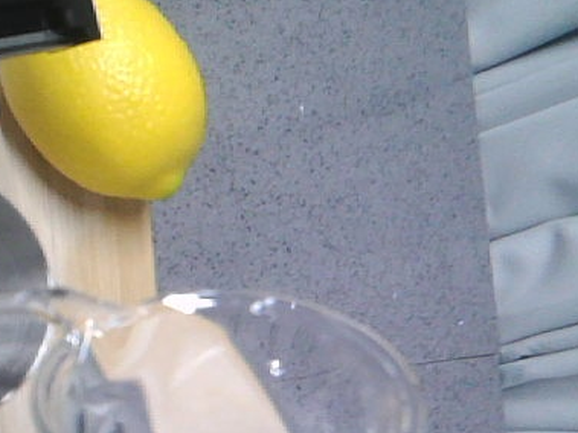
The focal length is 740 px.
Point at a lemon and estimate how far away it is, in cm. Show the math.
Location: (110, 109)
Opposite edges: (52, 163), (179, 35)
Apparent size = sqrt((179 - 52)^2 + (163 - 35)^2) = 180 px
Physical size: about 6.3 cm
Depth = focal length * physical size / apparent size = 740 * 6.3 / 180 = 25.9 cm
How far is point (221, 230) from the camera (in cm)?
37.8
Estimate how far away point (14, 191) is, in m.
0.281
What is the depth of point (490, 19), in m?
0.547
